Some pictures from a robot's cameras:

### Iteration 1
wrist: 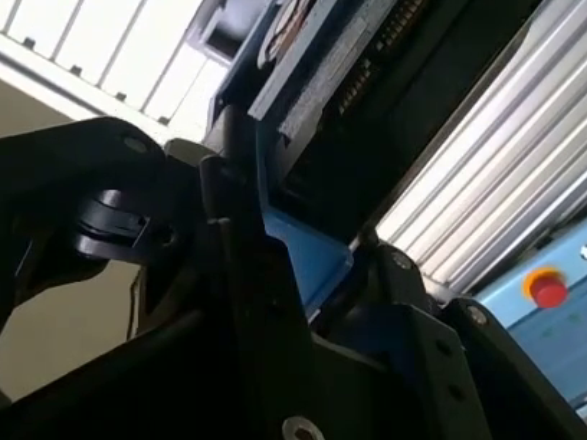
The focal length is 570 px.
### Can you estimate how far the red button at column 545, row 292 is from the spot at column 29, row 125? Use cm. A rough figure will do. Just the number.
118

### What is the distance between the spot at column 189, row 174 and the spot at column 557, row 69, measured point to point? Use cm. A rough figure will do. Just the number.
44

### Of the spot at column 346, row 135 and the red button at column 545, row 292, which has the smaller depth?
spot at column 346, row 135


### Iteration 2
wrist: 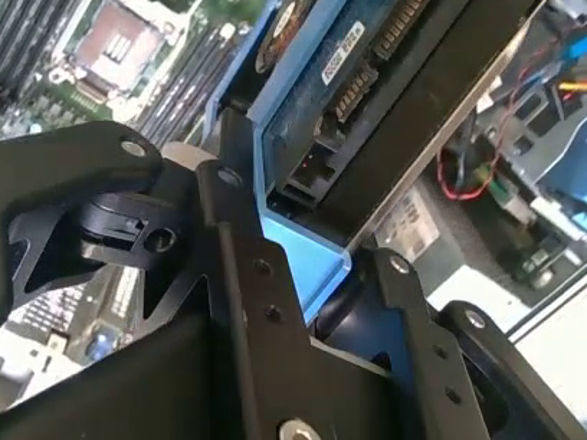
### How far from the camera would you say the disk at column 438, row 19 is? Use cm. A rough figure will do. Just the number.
12

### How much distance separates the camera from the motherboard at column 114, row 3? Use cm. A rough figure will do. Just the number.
39

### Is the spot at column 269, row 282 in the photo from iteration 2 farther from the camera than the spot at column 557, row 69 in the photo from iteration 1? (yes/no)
no


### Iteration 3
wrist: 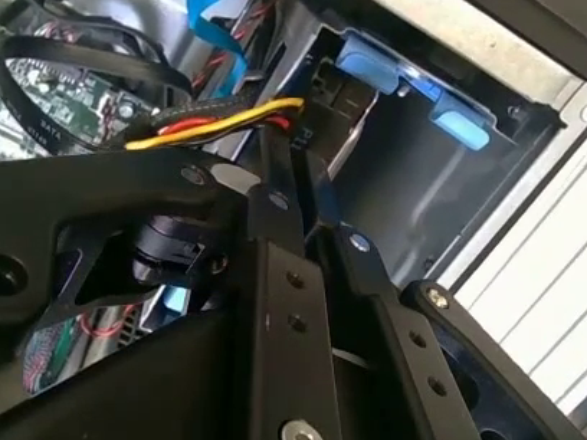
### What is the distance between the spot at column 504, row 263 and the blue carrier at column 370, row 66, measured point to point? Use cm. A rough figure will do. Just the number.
28

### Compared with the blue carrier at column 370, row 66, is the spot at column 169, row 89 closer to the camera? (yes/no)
no

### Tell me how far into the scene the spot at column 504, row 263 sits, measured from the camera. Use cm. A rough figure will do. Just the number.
39

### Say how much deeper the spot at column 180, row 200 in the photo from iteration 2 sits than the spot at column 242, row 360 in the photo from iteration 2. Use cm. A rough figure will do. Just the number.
4

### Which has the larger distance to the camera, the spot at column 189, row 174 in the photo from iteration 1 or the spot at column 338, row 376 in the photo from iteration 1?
spot at column 189, row 174 in the photo from iteration 1

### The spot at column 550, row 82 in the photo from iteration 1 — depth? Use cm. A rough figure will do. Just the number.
47

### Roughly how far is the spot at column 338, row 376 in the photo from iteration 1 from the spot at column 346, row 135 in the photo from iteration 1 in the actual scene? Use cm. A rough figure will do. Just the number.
6

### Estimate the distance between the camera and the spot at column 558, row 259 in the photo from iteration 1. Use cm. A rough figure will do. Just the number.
52

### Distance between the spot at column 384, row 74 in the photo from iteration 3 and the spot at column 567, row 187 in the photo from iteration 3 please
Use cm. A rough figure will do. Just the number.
26

